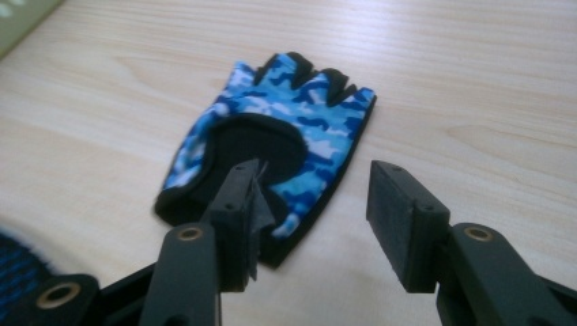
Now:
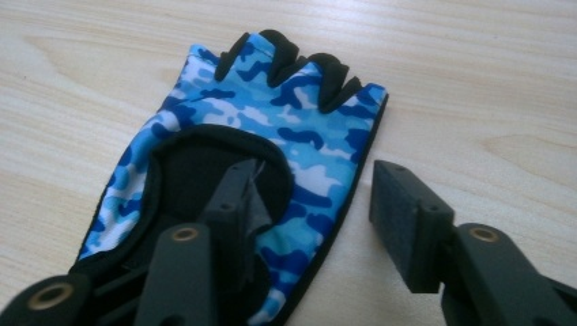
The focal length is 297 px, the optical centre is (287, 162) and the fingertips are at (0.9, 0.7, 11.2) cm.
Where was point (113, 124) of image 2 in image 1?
[178, 115]
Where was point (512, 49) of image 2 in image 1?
[472, 67]
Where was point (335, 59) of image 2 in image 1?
[339, 72]
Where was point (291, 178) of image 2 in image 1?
[305, 148]
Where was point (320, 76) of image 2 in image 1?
[328, 83]
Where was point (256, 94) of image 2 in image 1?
[282, 94]
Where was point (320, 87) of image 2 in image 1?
[328, 90]
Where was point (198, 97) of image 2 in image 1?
[241, 95]
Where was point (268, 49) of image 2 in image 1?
[291, 64]
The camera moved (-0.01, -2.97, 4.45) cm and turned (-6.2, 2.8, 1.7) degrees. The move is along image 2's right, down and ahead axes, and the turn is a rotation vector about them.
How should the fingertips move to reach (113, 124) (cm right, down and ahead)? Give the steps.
In image 1: (178, 115)
Lens distortion: small
With the camera's turn undone = (178, 115) rotated by (6.2, -2.8, -1.7) degrees = (157, 84)
Parallax in x = 157 − 113 = 44 px
Pixels from centre = 157 − 287 = -130 px
Depth = (focal length × move right − pixels from centre × move ahead) / parallax = (297 × (-0.01) − (-130) × 4.45) / 44 = (-2.97 − (-578.5)) / 44 = 575.53 / 44 = 13.1 cm
Right of the camera = (x − centre x) × depth / focal length = (113 − 287) × 13.1 / 297 = -7.7 cm
Down from the camera = (y − centre y) × depth / focal length = (124 − 162) × 13.1 / 297 = -1.7 cm
From the fingertips = (right, down, depth) − fingertips = (-7.7, -1.7, 13.1) − (0.9, 0.7, 11.2) = (-8.6, -2.4, 1.9) cm
If I closed now, would that point be between the fingertips? no
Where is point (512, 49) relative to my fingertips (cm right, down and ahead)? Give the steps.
In image 1: (472, 67)
Lens distortion: small
With the camera's turn undone = (472, 67) rotated by (6.2, -2.8, -1.7) degrees = (456, 28)
Parallax in x = 456 − 512 = -56 px
Pixels from centre = 456 − 287 = 169 px
Depth = (focal length × move right − pixels from centre × move ahead) / parallax = (297 × (-0.01) − 169 × 4.45) / (-56) = (-2.97 − 752.05) / (-56) = -755.02 / (-56) = 13.5 cm
Right of the camera = (x − centre x) × depth / focal length = (512 − 287) × 13.5 / 297 = 10.2 cm
Down from the camera = (y − centre y) × depth / focal length = (49 − 162) × 13.5 / 297 = -5.1 cm
From the fingertips = (right, down, depth) − fingertips = (10.2, -5.1, 13.5) − (0.9, 0.7, 11.2) = (9.3, -5.8, 2.3) cm
If I closed now, would that point be between the fingertips? no
